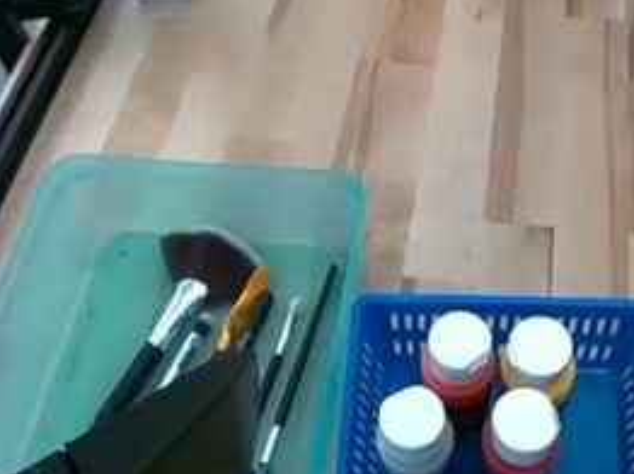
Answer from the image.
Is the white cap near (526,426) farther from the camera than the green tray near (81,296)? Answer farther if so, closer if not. Closer
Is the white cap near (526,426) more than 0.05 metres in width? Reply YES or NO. NO
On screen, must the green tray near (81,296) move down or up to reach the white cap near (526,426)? Down
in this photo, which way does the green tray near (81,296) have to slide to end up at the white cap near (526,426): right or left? Right
